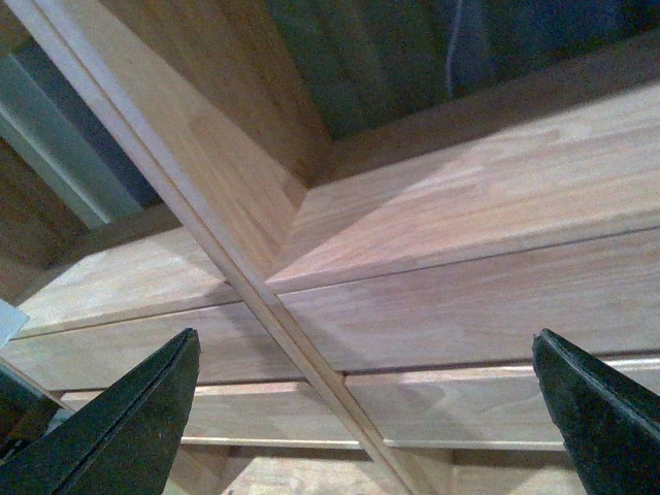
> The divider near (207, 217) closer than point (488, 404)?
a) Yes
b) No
a) Yes
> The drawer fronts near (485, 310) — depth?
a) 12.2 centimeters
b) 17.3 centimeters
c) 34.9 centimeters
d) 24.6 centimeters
c) 34.9 centimeters
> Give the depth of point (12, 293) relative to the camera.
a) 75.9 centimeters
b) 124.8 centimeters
a) 75.9 centimeters
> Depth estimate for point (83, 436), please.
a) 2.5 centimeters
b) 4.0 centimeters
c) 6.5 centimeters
c) 6.5 centimeters
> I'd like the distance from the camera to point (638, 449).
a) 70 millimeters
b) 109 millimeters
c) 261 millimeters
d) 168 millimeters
a) 70 millimeters
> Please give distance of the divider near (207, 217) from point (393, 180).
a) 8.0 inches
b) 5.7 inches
a) 8.0 inches
